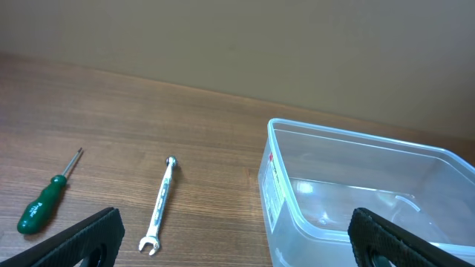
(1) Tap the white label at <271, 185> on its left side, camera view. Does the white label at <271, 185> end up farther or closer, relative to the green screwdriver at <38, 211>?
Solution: farther
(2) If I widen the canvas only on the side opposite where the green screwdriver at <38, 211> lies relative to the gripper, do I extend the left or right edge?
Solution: right
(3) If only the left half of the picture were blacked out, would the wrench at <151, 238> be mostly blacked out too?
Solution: yes
